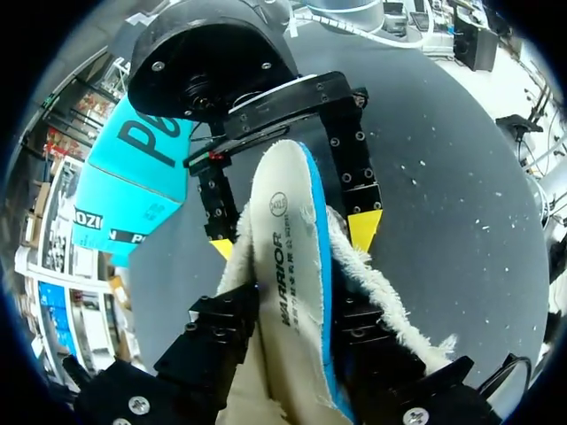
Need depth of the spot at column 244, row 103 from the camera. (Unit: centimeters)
Depth: 9.2 cm.

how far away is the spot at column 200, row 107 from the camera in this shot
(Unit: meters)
The depth is 0.085 m.

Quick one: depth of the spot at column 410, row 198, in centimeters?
Roughly 11.8 cm.

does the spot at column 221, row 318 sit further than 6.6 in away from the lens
no

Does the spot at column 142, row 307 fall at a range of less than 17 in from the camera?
yes

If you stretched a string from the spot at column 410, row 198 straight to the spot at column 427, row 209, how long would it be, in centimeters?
About 1.6 cm apart.

